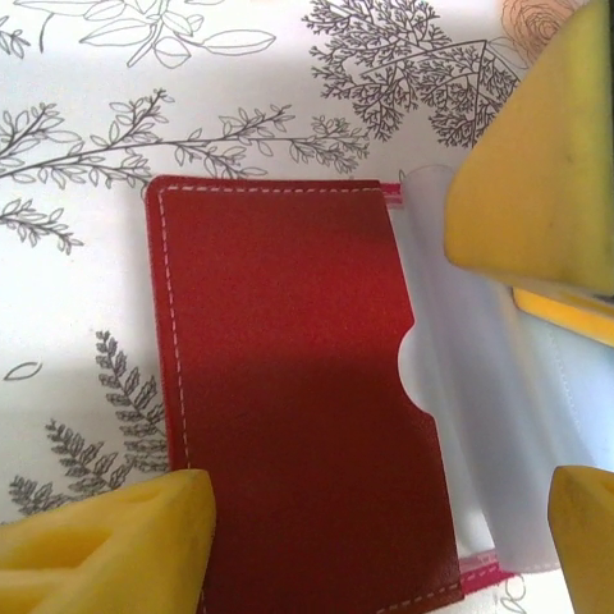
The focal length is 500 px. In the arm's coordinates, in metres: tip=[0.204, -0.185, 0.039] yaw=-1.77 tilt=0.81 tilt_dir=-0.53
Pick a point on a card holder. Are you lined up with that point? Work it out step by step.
Card holder: at (280, 384)
Spot straight below the gripper: (355, 486)
Error right in the image ≈ -0.018 m
Error up in the image ≈ 0.022 m
Image right, in the arm's axes = (cos(yaw), sin(yaw)) = (cos(-1.77), sin(-1.77)) = (-0.198, -0.980)
Image up, in the arm's axes = (-sin(yaw), cos(yaw)) = (0.980, -0.198)
Move = error right * image right + error up * image up = -0.018 * (-0.198, -0.980) + 0.022 * (0.980, -0.198) = (0.025, 0.013) m
Target = tip + move = (0.204, -0.185) + (0.025, 0.013) = (0.229, -0.172) m
Length of the move = sqrt(0.025^2 + 0.013^2) = 0.028 m
Lined up (within 0.02 m)? 0.028 >= 0.02, so no
